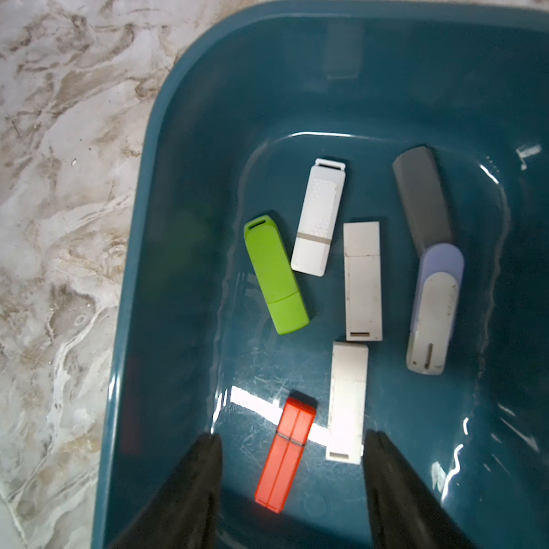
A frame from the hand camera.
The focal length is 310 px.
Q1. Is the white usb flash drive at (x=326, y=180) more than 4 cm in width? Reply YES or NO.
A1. NO

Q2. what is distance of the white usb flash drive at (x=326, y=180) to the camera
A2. 15.6 cm

